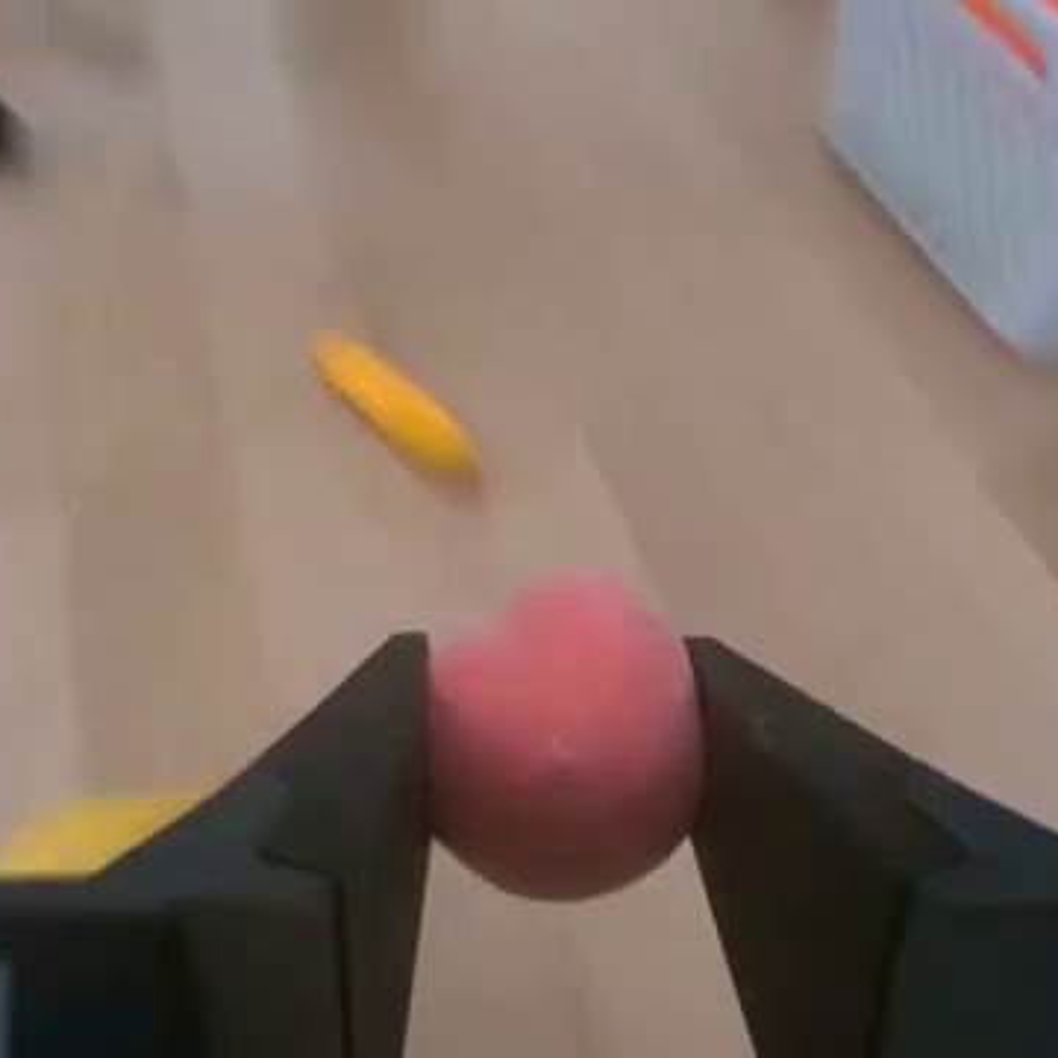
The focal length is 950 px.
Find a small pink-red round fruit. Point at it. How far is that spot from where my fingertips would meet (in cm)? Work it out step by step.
Where the fingertips would meet: pixel (571, 684), depth ≈ 10.9 cm
Small pink-red round fruit: pixel (559, 733), depth ≈ 9.3 cm
Forward = object depth − fingertip depth = 9.3 − 10.9 = -1.6 cm
Right of the fingertips ≈ -0.3 cm
Down from the fingertips ≈ 0.2 cm
Total distance = √(forward² + right² + down²) = √((-1.6)² + (-0.3)² + 0.2²) = 1.6 cm
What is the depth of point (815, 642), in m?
0.23
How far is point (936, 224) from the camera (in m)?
0.27
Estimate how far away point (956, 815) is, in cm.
6.4
